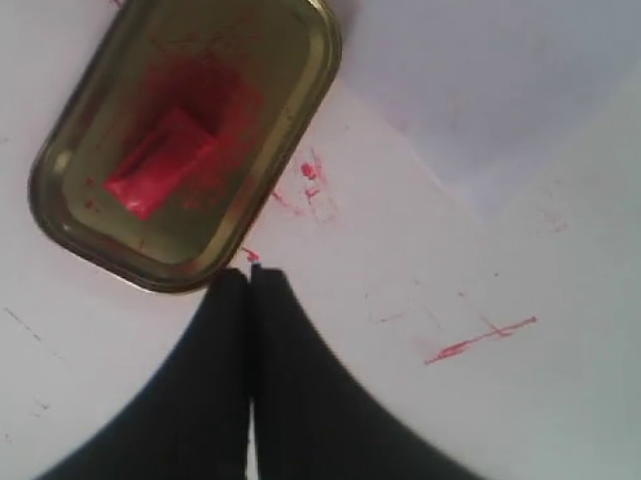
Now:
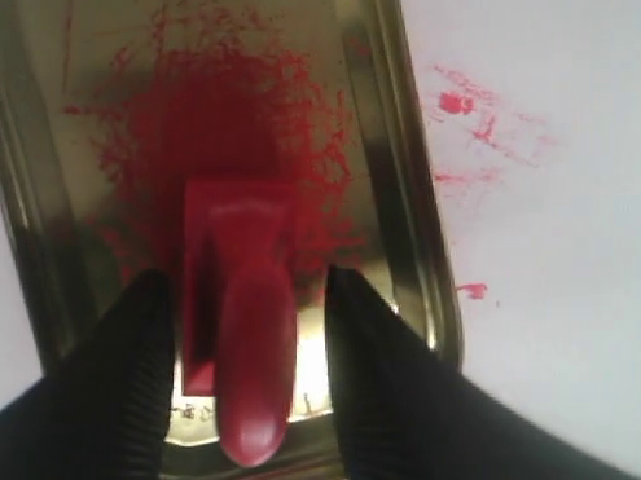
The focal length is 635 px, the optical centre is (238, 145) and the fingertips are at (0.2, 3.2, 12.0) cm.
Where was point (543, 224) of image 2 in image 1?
[302, 252]
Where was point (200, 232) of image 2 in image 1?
[165, 128]
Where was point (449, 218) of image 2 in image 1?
[266, 216]
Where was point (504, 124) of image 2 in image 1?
[321, 197]
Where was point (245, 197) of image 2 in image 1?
[194, 126]
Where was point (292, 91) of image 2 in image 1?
[246, 109]
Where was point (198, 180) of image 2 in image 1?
[181, 110]
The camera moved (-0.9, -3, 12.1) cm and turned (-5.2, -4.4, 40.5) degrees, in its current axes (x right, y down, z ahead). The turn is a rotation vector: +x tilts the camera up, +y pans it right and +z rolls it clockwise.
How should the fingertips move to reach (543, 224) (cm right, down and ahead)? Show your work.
Match in image 1: (302, 252)
Lens distortion: small
Without the rotation = (302, 252) rotated by (5.2, 4.4, -40.5) degrees = (382, 115)
Disparity in x = 382 − 543 = -161 px
Pixels from centre = 382 − 238 = 144 px
Depth = (focal length × move right − pixels from centre × move ahead) / disparity = (635 × (-0.9) − 144 × 12.1) / (-161) = (-571.5 − 1742.4) / (-161) = -2313.9 / (-161) = 14.4 cm
Right of the camera = (x − centre x) × depth / focal length = (543 − 238) × 14.4 / 635 = 6.9 cm
Down from the camera = (y − centre y) × depth / focal length = (224 − 145) × 14.4 / 635 = 1.8 cm
From the fingertips = (right, down, depth) − fingertips = (6.9, 1.8, 14.4) − (0.2, 3.2, 12.0) = (6.7, -1.4, 2.4) cm
Between the fingers? no
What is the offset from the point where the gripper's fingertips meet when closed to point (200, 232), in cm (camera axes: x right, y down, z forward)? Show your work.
Match in image 1: (165, 128)
Lens distortion: small
Without the rotation = (165, 128) rotated by (5.2, 4.4, -40.5) degrees = (197, 110)
Disparity in y = 110 − 232 = -122 px
Pixels from centre = 110 − 145 = -35 px
Depth = (focal length × move down − pixels from centre × move ahead) / disparity = (635 × (-3) − (-35) × 12.1) / (-122) = (-1905 − (-423.5)) / (-122) = -1481.5 / (-122) = 12.1 cm
Right of the camera = (x − centre x) × depth / focal length = (200 − 238) × 12.1 / 635 = -0.7 cm
Down from the camera = (y − centre y) × depth / focal length = (232 − 145) × 12.1 / 635 = 1.7 cm
From the fingertips = (right, down, depth) − fingertips = (-0.7, 1.7, 12.1) − (0.2, 3.2, 12.0) = (-0.9, -1.5, 0.1) cm
Between the fingers? maybe
